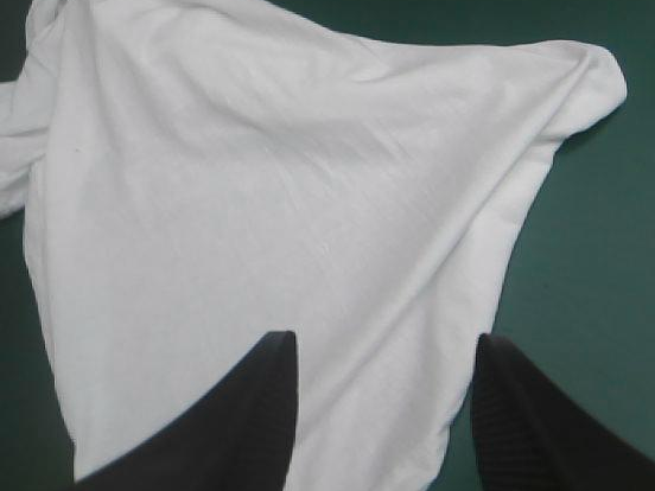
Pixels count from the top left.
The side of the gripper that the T-shirt seen at column 260, row 199 is on is the left.
In the pointing direction, the distance still to close between the jaws and the T-shirt seen at column 260, row 199 is 0.290 m.
